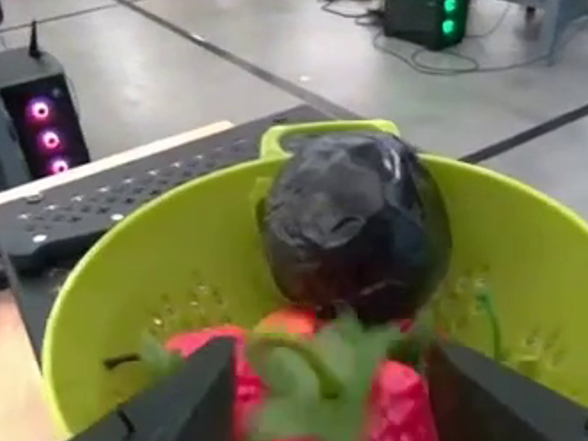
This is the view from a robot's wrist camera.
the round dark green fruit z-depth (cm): 16.2
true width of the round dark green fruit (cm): 5.8
